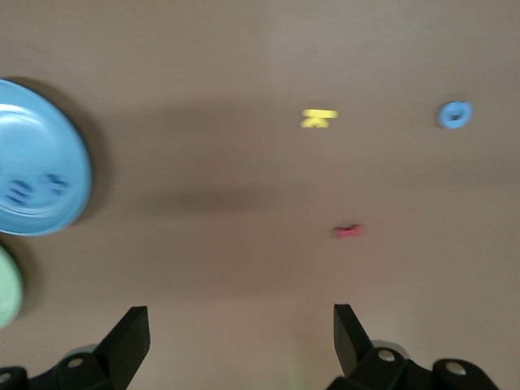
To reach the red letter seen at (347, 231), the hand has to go right.
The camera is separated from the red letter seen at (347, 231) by 43.0 centimeters.
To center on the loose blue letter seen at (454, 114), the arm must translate right.
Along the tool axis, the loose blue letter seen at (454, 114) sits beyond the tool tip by 21.9 centimeters.
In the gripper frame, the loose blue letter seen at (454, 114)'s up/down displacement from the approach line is 13.2 centimeters up.
